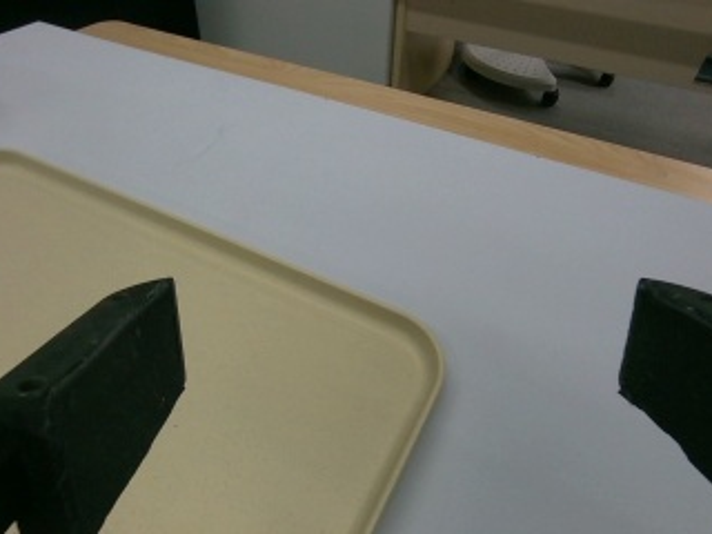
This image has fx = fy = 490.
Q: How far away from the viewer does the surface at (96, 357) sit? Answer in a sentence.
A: Seen from the camera, the surface at (96, 357) lies at a depth of 6.4 cm.
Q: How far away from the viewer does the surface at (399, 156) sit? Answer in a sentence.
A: Seen from the camera, the surface at (399, 156) lies at a depth of 38.3 cm.
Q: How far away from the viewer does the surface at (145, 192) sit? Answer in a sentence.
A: Seen from the camera, the surface at (145, 192) lies at a depth of 34.1 cm.
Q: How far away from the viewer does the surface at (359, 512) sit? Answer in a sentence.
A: Seen from the camera, the surface at (359, 512) lies at a depth of 19.3 cm.
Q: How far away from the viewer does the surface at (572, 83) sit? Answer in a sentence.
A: Seen from the camera, the surface at (572, 83) lies at a depth of 178.1 cm.
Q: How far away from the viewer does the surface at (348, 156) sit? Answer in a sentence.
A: Seen from the camera, the surface at (348, 156) lies at a depth of 38.1 cm.
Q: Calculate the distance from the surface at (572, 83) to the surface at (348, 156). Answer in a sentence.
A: As the crow flies, the surface at (572, 83) to the surface at (348, 156) is 172.4 cm.
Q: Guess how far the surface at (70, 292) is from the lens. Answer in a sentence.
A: The picture puts the surface at (70, 292) at a depth of 27.1 cm.
